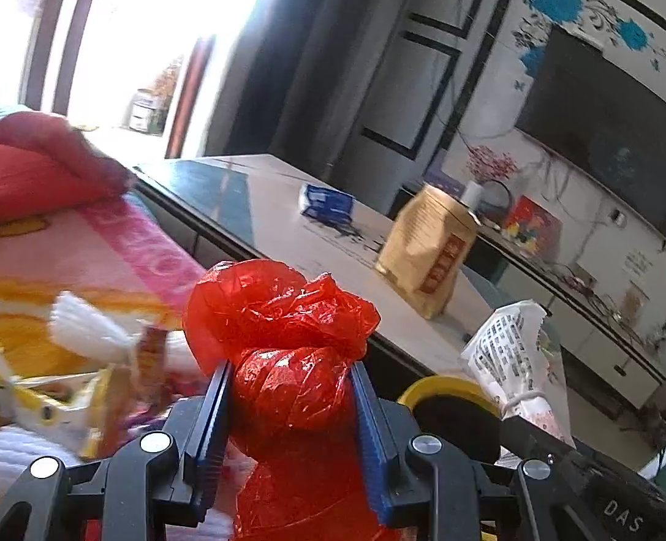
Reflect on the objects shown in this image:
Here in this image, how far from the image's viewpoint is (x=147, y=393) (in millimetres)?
221

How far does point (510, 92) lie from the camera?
1.910 m

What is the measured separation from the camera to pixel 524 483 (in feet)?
0.199

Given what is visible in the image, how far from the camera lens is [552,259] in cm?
201.3

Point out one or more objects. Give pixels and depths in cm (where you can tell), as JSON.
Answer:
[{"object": "TV", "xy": [612, 127]}, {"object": "knotted red plastic bag", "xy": [288, 342], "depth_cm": 12.0}]

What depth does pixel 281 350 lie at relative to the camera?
0.114m

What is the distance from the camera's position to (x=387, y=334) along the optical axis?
709 millimetres

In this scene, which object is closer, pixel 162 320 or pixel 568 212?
pixel 162 320

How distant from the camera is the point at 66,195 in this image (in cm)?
37.4

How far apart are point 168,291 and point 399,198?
1.810 meters

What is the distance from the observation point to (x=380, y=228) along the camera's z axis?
3.956 ft

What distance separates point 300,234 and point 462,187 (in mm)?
1544

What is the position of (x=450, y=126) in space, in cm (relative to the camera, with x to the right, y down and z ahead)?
(74.5, -89.2, 215.7)

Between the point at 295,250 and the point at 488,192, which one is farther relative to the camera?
the point at 488,192

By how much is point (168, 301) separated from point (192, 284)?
0.042m

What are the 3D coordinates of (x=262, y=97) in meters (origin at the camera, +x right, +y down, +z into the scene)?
(-0.347, -0.905, 1.790)

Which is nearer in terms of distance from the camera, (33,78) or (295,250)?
(295,250)

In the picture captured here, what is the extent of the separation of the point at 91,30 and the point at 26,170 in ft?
6.566
